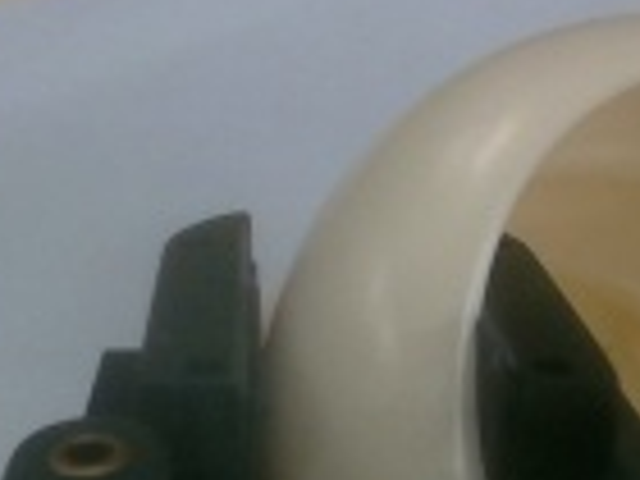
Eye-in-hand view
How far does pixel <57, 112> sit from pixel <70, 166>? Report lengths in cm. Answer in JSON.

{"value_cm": 1.7}

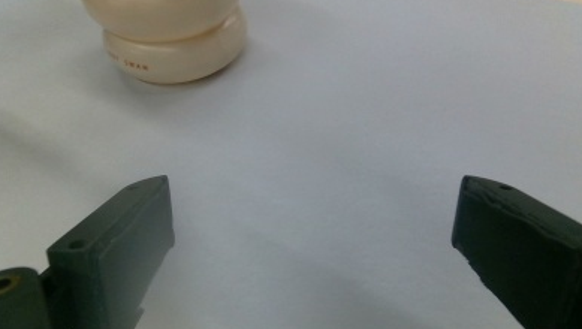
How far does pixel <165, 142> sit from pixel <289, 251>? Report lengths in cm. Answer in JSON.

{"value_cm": 10.1}

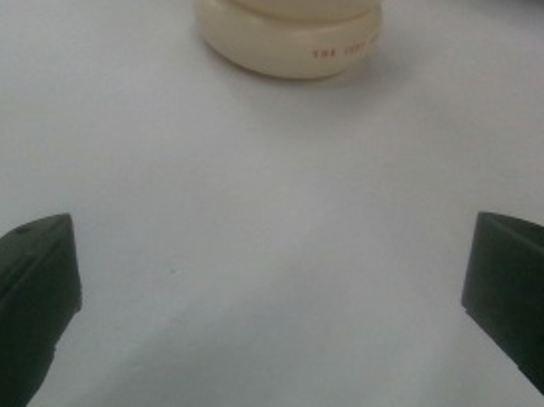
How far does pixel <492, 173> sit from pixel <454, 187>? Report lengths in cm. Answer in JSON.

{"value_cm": 2.4}

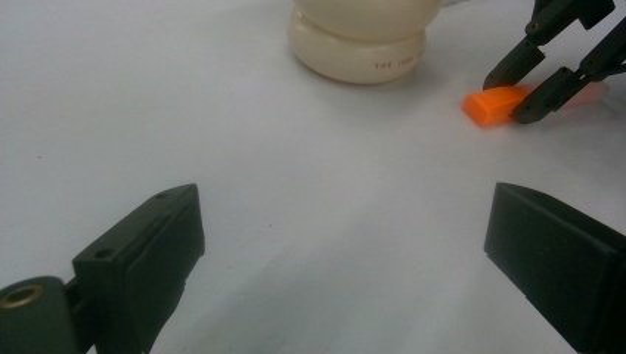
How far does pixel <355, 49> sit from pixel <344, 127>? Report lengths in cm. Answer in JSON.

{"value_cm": 5.0}

